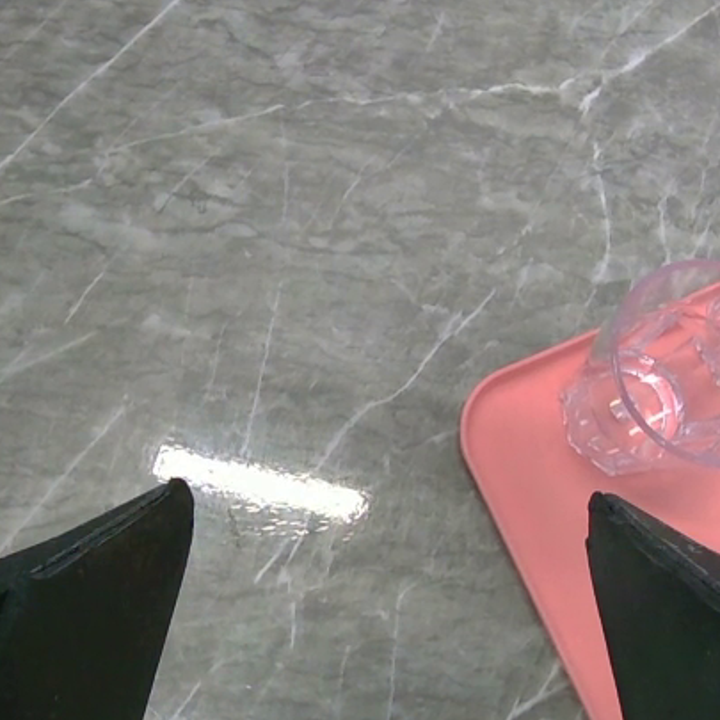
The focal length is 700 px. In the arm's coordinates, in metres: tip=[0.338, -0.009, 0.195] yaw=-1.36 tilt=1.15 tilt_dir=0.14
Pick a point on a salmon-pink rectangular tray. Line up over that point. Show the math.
Salmon-pink rectangular tray: at (537, 484)
Going straight down, the gripper lands at: (348, 560)
Gap right in the image ~ 0.091 m
Gap up in the image ~ 0.038 m
Image right, in the arm's axes = (cos(yaw), sin(yaw)) = (cos(-1.36), sin(-1.36)) = (0.209, -0.978)
Image up, in the arm's axes = (-sin(yaw), cos(yaw)) = (0.978, 0.209)
Move = gap right * image right + gap up * image up = 0.091 * (0.209, -0.978) + 0.038 * (0.978, 0.209) = (0.056, -0.081) m
Target = tip + move = (0.338, -0.009) + (0.056, -0.081) = (0.394, -0.090) m
Distance to move = sqrt(0.056**2 + (-0.081)**2) = 0.098 m
Lined up before moving (within 0.02 m)? 0.098 >= 0.02, so no
